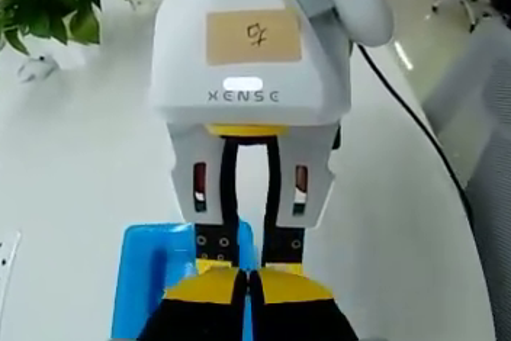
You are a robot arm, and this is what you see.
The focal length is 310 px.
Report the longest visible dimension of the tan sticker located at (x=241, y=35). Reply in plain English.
It comes to about 2.6 cm.
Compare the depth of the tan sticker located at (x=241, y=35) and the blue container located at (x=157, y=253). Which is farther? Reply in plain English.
That's the blue container.
